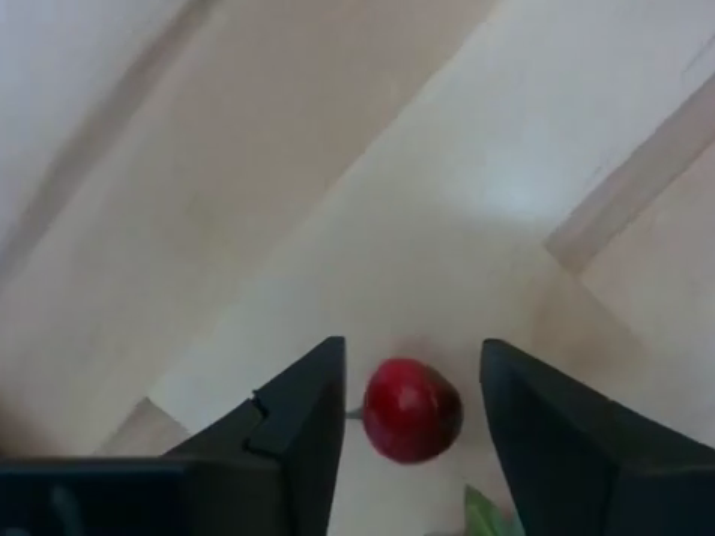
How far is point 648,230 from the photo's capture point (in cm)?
11.0

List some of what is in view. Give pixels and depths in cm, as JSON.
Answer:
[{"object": "small red berry", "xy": [410, 410], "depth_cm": 10.5}]

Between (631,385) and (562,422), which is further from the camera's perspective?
(631,385)

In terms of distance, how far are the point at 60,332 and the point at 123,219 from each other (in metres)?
0.034

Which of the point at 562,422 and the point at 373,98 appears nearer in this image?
the point at 562,422

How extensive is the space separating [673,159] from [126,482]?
0.394 feet

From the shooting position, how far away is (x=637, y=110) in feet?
0.344

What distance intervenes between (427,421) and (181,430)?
66 mm

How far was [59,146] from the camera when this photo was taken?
113mm

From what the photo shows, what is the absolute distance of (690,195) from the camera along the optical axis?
0.108m

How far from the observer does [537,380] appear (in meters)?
0.081

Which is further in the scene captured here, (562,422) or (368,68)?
(368,68)

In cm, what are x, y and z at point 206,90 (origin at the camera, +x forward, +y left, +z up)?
(10.9, 3.3, 3.9)

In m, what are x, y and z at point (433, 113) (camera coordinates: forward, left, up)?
(0.107, -0.017, 0.034)

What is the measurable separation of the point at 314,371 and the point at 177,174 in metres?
0.059

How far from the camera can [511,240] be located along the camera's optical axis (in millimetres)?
112

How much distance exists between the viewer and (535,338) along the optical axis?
0.117m

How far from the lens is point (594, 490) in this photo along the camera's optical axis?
61 mm
